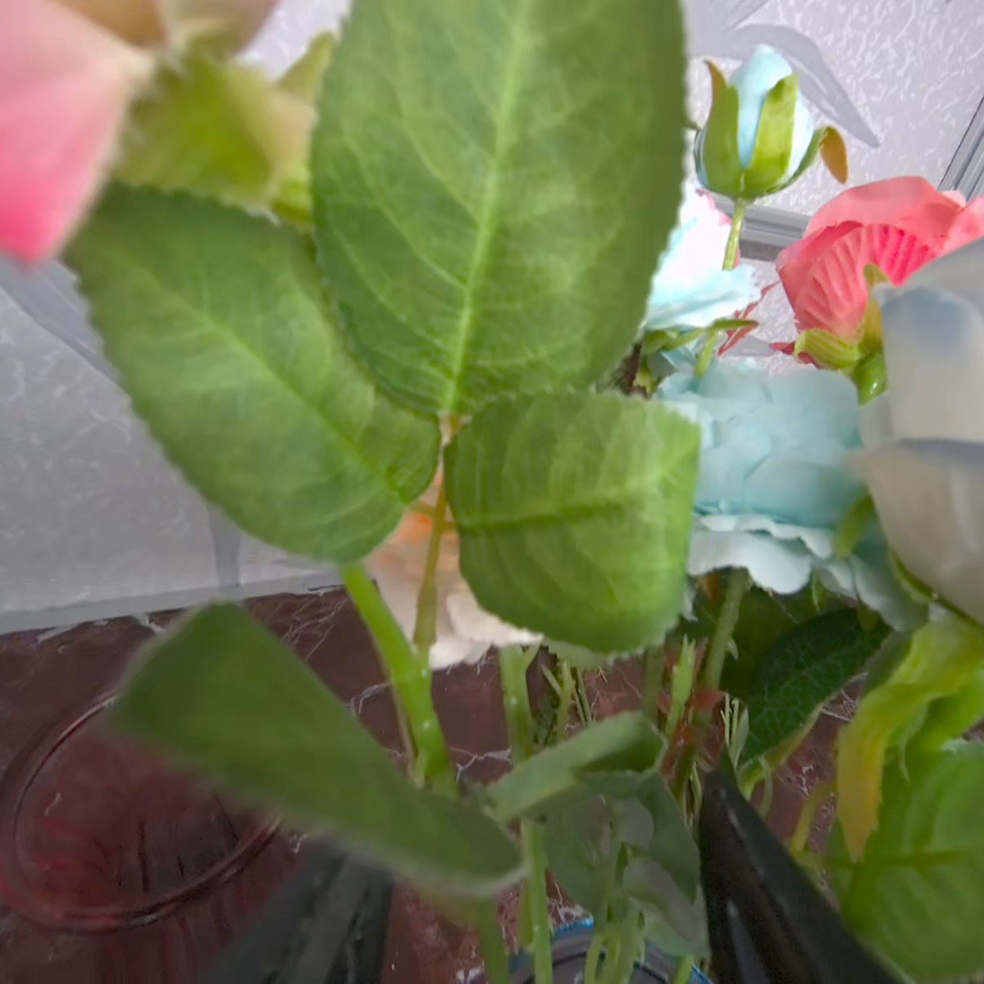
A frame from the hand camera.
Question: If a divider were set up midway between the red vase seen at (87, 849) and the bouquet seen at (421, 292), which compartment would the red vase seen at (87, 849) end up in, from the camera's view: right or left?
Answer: left

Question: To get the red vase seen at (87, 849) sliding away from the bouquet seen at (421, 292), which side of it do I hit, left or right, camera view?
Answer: right

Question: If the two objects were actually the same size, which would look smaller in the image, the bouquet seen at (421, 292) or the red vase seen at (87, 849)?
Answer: the red vase

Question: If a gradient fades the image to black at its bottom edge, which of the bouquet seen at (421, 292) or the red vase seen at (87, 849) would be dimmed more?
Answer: the red vase

